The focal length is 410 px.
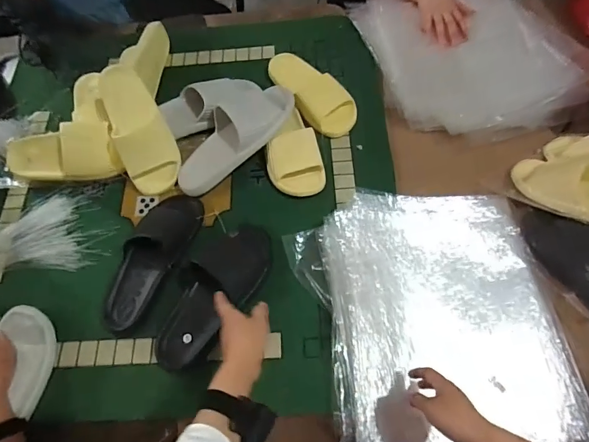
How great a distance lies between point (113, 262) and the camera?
70.9 centimetres

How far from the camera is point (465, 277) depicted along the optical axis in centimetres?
66.9

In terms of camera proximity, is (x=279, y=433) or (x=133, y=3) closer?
(x=279, y=433)

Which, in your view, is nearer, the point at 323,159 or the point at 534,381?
the point at 534,381

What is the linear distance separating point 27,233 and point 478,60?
0.944m

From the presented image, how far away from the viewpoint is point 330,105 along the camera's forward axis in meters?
0.810

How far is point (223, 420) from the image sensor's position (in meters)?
0.405

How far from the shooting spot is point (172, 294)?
677mm

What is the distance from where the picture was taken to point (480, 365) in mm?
607

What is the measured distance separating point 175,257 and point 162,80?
41.8 cm

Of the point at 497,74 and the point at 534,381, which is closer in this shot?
the point at 534,381

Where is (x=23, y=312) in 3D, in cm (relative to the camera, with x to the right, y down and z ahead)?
(-44.7, 15.2, 66.9)

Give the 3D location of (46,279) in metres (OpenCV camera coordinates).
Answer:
(-0.435, 0.102, 0.713)

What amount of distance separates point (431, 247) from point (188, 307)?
16.43 inches

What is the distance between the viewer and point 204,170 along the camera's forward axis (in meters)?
0.779

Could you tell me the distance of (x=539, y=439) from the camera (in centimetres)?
56.2

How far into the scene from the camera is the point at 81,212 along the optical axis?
777mm

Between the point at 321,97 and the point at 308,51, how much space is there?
16.6 cm

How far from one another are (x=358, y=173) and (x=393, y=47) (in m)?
0.303

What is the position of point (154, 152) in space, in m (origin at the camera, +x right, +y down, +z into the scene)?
(-0.263, -0.128, 0.761)

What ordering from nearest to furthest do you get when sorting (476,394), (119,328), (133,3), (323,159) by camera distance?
(476,394) < (119,328) < (323,159) < (133,3)

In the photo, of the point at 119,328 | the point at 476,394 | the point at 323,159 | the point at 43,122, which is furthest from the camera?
the point at 43,122

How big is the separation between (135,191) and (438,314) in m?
0.596
